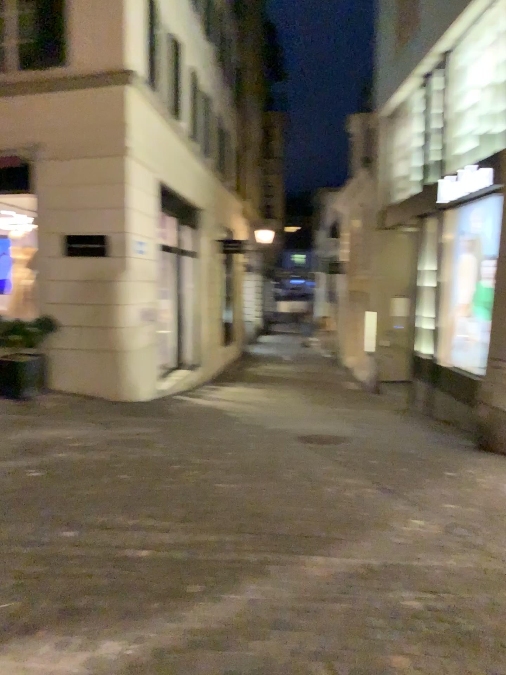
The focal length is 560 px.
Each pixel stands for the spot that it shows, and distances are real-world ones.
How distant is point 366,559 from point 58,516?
203 cm

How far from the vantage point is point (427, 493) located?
4609 millimetres

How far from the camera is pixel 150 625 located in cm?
243

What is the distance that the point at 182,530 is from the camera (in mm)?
3609

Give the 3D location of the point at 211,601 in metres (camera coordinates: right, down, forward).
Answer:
(-0.19, 1.28, 2.65)

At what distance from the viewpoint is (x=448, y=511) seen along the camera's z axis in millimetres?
4180

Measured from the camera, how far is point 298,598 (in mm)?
2713

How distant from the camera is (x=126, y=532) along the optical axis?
3523 mm

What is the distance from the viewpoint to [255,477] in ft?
16.3

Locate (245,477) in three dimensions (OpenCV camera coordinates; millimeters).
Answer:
(-60, 1295, 4945)

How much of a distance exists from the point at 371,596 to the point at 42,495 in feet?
8.48

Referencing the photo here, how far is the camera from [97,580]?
285 centimetres

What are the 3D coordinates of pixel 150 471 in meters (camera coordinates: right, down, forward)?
(-0.90, 1.25, 4.95)

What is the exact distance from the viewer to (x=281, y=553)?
10.7 ft
